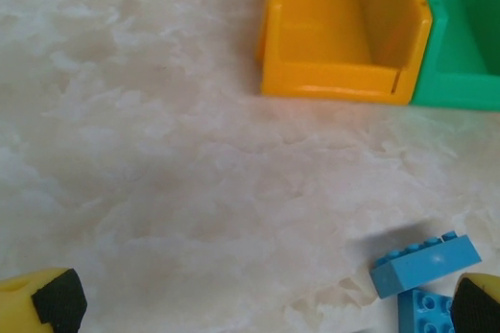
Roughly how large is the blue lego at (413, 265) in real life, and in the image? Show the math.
Actual size: about 7.0 cm
Edge pixels: (372, 280), (473, 245)
Size in the image = sqrt((473 - 372)^2 + (280 - 245)^2) = 107 px
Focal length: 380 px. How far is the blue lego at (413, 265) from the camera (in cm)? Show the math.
Depth = focal length * actual size / size in the image = 380 * 7.0 / 107 = 24.9 cm
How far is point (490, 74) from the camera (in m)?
0.371
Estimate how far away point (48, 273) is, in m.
0.086
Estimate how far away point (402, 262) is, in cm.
23.4
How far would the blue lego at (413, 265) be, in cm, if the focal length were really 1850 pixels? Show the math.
Depth = focal length * actual size / size in the image = 1850 * 7.0 / 107 = 121.0 cm
